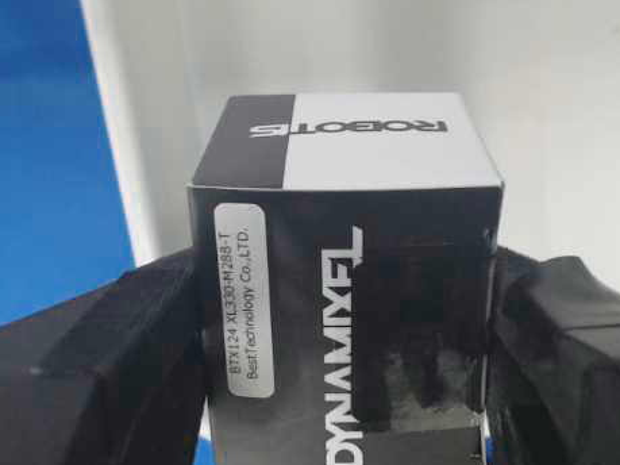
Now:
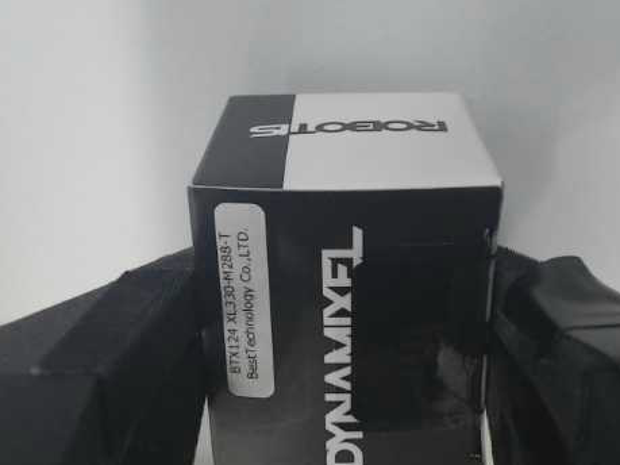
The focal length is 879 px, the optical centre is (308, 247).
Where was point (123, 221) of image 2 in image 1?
out of view
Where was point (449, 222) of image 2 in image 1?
moved
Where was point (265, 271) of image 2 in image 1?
moved
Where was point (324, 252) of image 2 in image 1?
moved
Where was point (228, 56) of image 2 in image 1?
out of view
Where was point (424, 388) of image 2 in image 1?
moved
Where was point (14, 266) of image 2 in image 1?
out of view
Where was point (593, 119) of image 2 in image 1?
out of view
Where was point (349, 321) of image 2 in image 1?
moved
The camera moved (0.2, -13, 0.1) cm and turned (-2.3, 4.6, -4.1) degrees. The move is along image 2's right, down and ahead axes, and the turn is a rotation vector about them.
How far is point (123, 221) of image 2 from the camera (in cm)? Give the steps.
Match in image 1: out of view, so can't triangulate
Estimated depth ≈ 20.0 cm
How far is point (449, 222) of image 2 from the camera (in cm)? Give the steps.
Match in image 1: it moved, so can't triangulate
Estimated depth ≈ 12.8 cm
